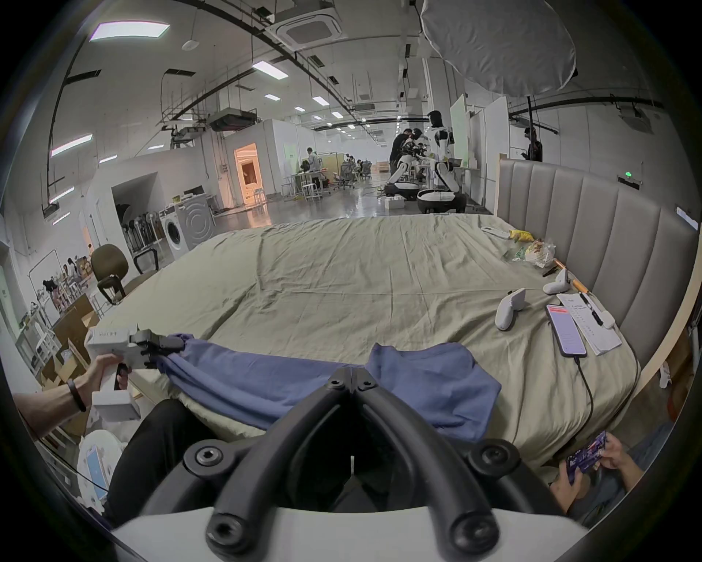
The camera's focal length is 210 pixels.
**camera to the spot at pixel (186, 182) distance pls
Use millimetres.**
Somewhere near 5044 millimetres.

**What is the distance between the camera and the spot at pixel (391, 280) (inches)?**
That's 21.7 inches.

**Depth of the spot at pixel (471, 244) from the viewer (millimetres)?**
About 697 millimetres from the camera.

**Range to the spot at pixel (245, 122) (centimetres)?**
Around 512.9 centimetres.

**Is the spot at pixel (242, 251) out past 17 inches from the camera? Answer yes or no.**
yes

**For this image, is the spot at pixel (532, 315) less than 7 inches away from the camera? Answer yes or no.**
no

